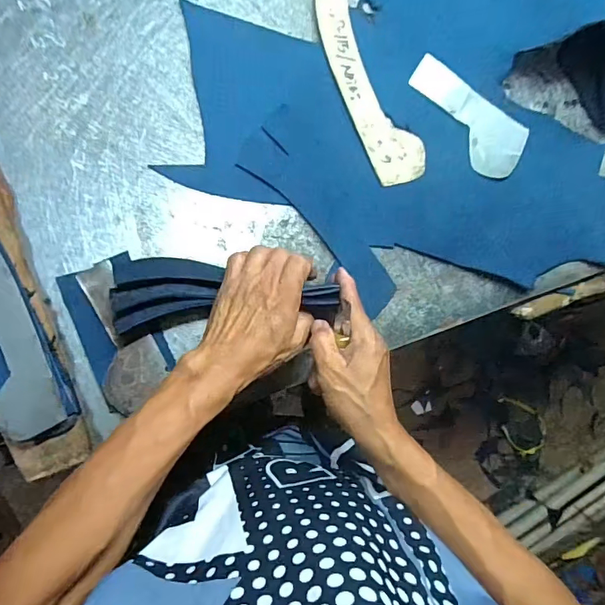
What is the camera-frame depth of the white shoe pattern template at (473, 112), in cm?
47.6
